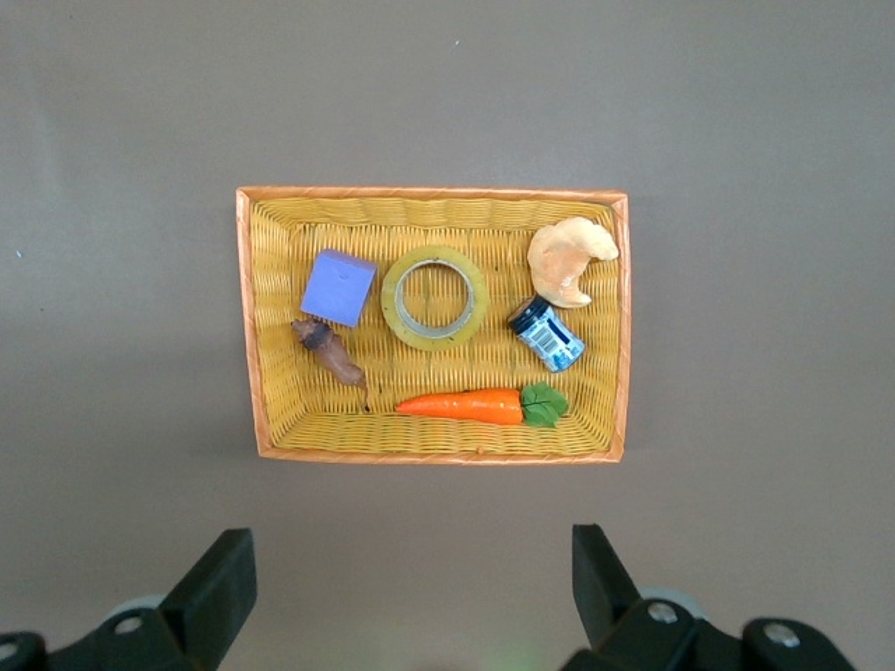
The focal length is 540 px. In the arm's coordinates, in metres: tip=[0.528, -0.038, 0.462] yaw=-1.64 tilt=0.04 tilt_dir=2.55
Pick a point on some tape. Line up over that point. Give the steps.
Tape: at (421, 336)
Going straight down, the gripper lands at: (444, 334)
Gap right in the picture: about -0.025 m
Gap up in the picture: about -0.001 m
Picture right, in the arm's axes = (cos(yaw), sin(yaw)) = (cos(-1.64), sin(-1.64)) = (-0.069, -0.998)
Picture up, in the arm's axes = (-sin(yaw), cos(yaw)) = (0.998, -0.069)
Move = gap right * picture right + gap up * picture up = -0.025 * (-0.069, -0.998) + (-0.001) * (0.998, -0.069) = (0.001, 0.025) m
Goal = tip + move = (0.528, -0.038) + (0.001, 0.025) = (0.529, -0.013) m
Distance to move = sqrt(0.001^2 + 0.025^2) = 0.025 m
Already lined up (within 0.02 m)? 0.025 >= 0.02, so no
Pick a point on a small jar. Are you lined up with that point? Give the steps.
Small jar: at (536, 322)
Going straight down, the gripper lands at: (444, 334)
Gap right in the picture: about 0.097 m
Gap up in the picture: about 0.013 m
Picture right, in the arm's axes = (cos(yaw), sin(yaw)) = (cos(-1.64), sin(-1.64)) = (-0.069, -0.998)
Picture up, in the arm's axes = (-sin(yaw), cos(yaw)) = (0.998, -0.069)
Move = gap right * picture right + gap up * picture up = 0.097 * (-0.069, -0.998) + 0.013 * (0.998, -0.069) = (0.006, -0.098) m
Goal = tip + move = (0.528, -0.038) + (0.006, -0.098) = (0.534, -0.136) m
Distance to move = sqrt(0.006^2 + (-0.098)^2) = 0.098 m
Lined up (within 0.02 m)? 0.098 >= 0.02, so no
